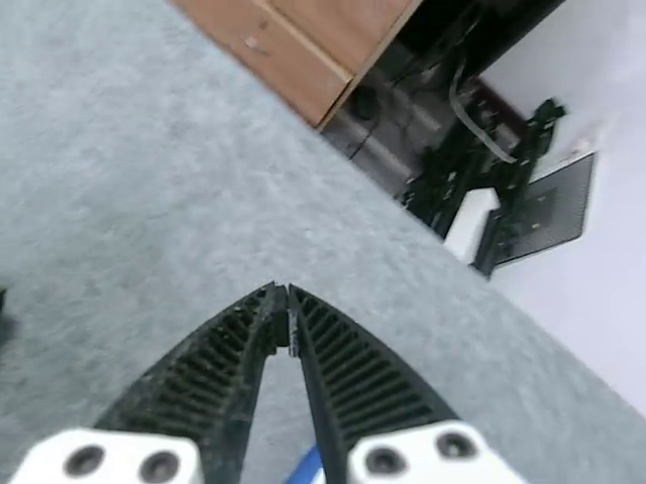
Q1. How much distance separates the camera from the point at (37, 195)?
A1. 10.0 in

Q2. What distance separates the point at (383, 203) from the point at (23, 220)?
A2. 9.0 in

Q3. Distance of the point at (629, 66) from the lens?
A3. 42.0 in

